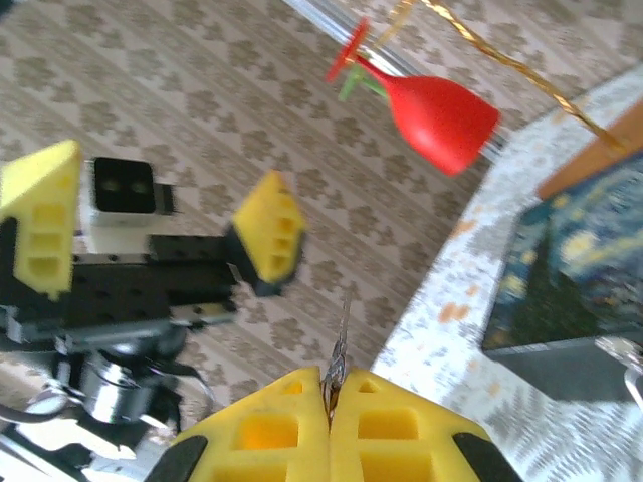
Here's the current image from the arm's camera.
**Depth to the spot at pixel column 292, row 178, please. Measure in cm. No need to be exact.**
Estimated at 81 cm.

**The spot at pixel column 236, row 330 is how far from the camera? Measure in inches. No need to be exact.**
Estimated at 30 in.

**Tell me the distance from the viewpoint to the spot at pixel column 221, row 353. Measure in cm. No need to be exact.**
Roughly 76 cm from the viewpoint.

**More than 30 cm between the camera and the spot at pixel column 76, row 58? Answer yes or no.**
yes

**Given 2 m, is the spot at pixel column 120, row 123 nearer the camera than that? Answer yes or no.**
yes

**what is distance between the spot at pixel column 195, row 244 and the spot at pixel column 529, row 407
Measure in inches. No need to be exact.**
My estimate is 13 in.

